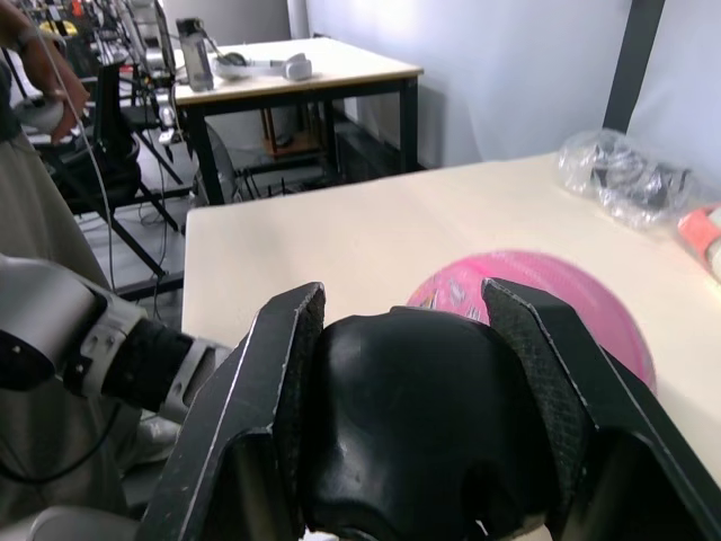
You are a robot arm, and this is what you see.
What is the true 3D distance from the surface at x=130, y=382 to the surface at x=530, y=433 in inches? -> 12.0
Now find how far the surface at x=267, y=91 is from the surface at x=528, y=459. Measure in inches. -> 58.3
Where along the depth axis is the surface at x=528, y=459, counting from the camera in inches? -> 2.5
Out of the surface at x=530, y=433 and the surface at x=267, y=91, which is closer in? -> surface at x=530, y=433
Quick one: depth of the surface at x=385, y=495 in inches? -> 2.4
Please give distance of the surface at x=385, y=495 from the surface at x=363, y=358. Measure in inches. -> 0.9
